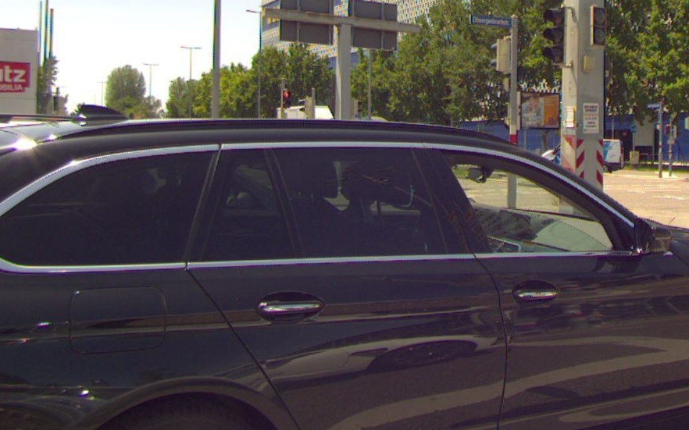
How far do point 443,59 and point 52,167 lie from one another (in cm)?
7778

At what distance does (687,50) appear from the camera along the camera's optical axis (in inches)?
1964

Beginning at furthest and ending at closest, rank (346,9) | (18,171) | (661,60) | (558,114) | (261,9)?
(661,60), (346,9), (261,9), (558,114), (18,171)

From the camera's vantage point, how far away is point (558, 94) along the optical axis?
36.7 ft

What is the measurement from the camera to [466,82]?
70.1 m

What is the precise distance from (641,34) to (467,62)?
19227 mm

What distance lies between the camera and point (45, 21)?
5244 centimetres

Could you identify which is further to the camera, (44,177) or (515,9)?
(515,9)

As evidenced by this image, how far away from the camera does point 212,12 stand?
22998mm

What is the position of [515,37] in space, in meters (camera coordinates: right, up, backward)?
(17.43, 17.30, -75.66)

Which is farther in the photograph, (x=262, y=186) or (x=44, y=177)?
(x=262, y=186)

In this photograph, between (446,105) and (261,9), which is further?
(446,105)

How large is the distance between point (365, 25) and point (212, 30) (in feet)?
24.8

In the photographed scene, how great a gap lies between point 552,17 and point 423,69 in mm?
68513

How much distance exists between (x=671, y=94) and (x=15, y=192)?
52.7 m

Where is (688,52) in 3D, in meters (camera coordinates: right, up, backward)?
(23.33, 10.50, -49.87)

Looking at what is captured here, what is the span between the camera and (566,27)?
11.0 metres

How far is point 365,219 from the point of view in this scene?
12.6ft

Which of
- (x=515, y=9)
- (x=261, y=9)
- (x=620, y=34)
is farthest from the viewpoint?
(x=515, y=9)

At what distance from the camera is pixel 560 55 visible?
11.0 m

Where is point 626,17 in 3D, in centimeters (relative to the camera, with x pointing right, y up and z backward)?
(2354, 1575, -6145)

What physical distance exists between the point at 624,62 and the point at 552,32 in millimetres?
49161

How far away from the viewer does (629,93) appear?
5401 centimetres
